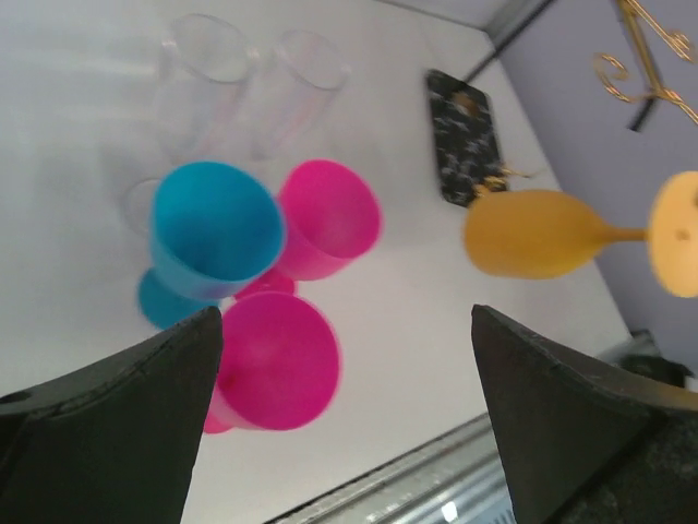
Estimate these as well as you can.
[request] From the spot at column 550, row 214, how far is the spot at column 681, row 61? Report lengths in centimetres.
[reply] 62.8 centimetres.
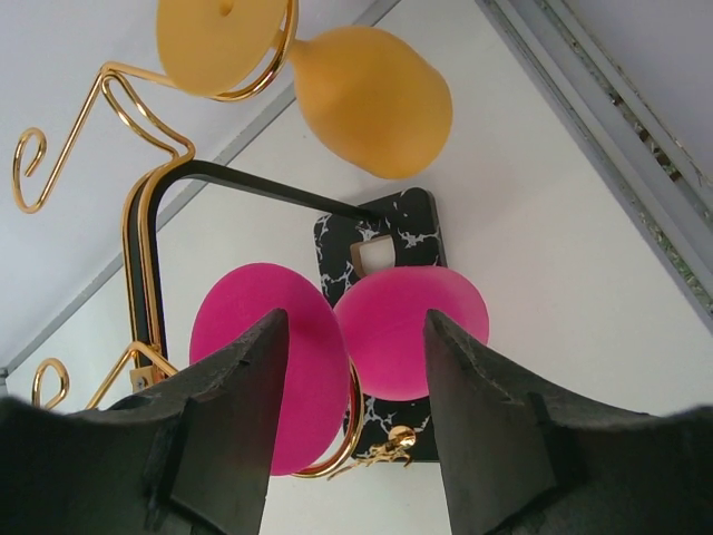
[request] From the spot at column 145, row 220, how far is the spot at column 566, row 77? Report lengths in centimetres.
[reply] 37.3 centimetres.
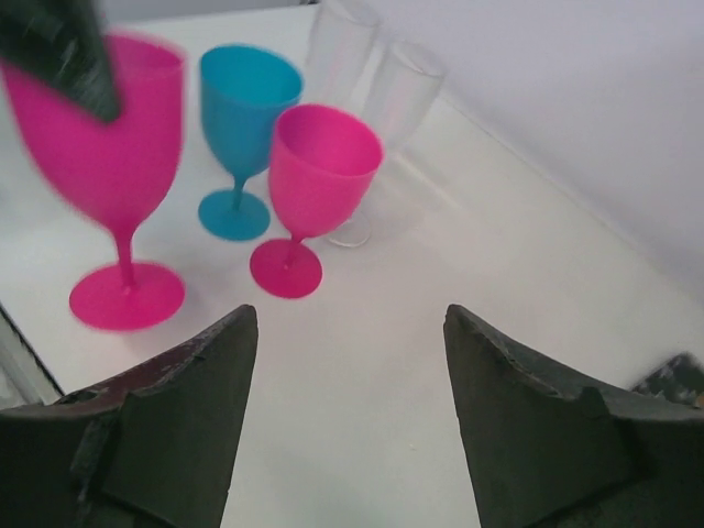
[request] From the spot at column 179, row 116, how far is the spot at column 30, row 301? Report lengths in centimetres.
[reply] 22.7 centimetres.
